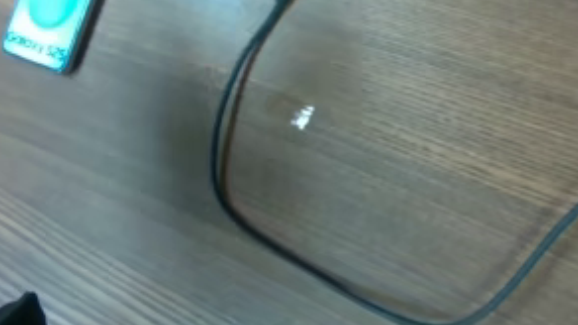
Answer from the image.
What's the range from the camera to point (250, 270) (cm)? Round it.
About 38 cm
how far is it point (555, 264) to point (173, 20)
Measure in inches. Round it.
About 11 in
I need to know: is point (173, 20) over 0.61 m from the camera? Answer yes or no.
No
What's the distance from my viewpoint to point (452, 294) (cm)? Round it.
About 33 cm
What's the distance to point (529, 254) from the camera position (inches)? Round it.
About 12 in
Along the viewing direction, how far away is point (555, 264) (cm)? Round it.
About 31 cm
